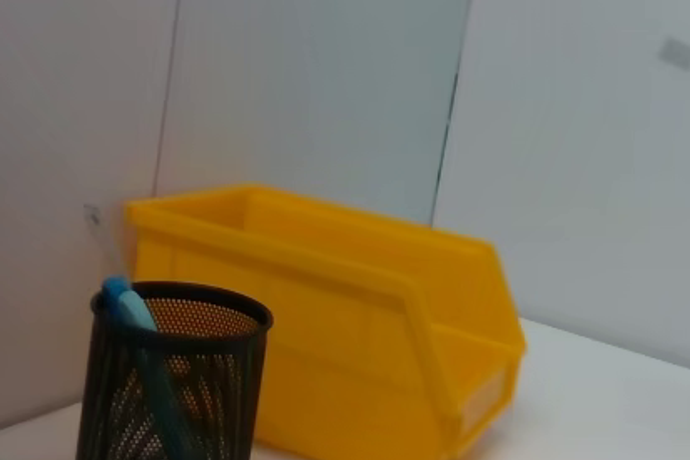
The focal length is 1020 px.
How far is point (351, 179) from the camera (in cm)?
84.2
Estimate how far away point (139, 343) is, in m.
0.429
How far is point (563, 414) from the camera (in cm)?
71.8
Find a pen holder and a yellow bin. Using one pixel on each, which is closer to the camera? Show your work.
Pen holder: pixel (172, 393), depth: about 43.7 cm
Yellow bin: pixel (395, 340), depth: about 53.4 cm
Compare the depths: 43.7 < 53.4
Answer: pen holder
